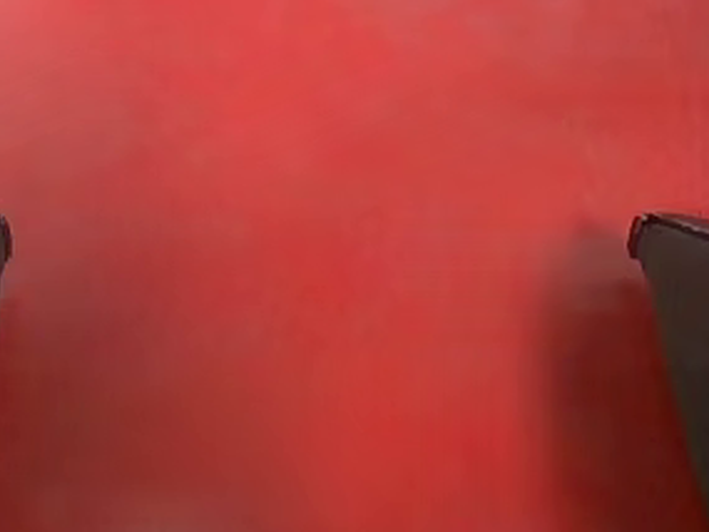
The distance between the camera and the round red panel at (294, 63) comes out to 12.6 cm.
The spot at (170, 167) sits 11.7 cm from the camera.
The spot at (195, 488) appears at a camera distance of 9.6 cm.
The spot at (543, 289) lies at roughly 11.0 cm from the camera.
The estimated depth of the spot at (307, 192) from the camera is 11.5 cm.
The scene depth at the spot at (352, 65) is 12.6 cm.
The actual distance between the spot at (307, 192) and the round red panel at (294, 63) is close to 2.1 cm.
